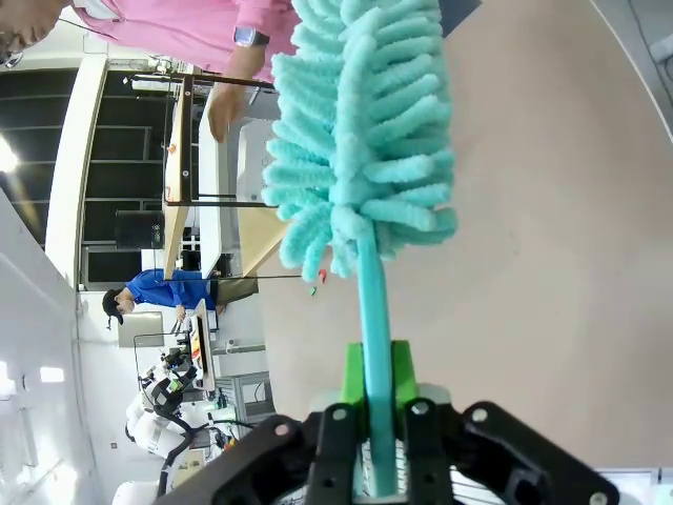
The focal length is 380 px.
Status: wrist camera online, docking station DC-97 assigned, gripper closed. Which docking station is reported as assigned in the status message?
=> Docking station DC-97.
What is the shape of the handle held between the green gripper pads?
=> Long, straight and narrow.
Judging from the image, how far is pixel column 325, row 352 from the teal duster at pixel column 363, row 127?
=> Around 0.748 meters.
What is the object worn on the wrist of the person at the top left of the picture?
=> It is a wristwatch.
How far does the camera sit from pixel column 131, row 453?
=> Around 4.739 meters.
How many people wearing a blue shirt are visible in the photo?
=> There is one person wearing a blue shirt.
